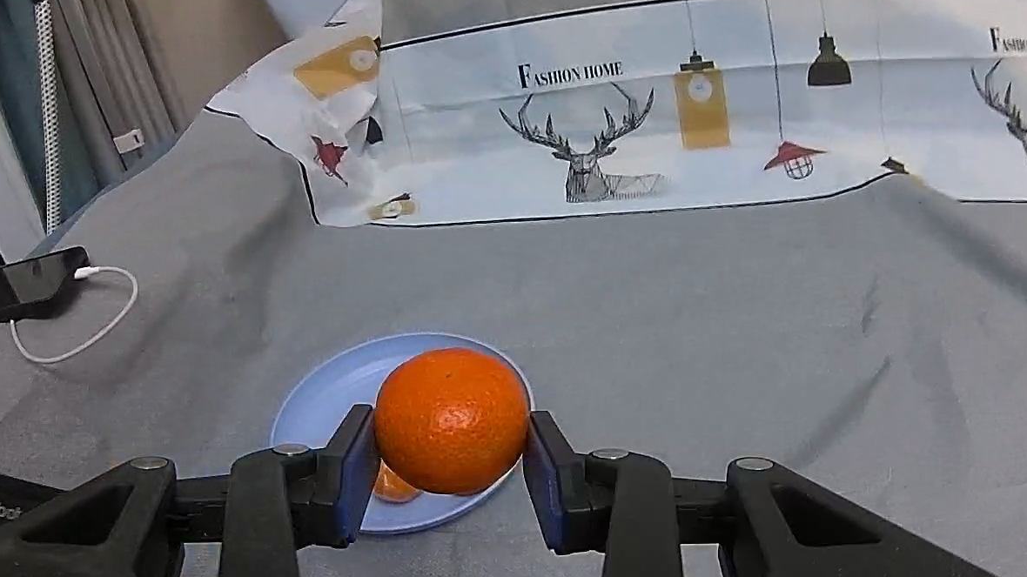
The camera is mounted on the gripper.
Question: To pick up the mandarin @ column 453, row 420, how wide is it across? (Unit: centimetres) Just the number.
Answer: 3.1

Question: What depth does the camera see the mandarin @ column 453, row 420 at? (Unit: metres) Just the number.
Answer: 0.120

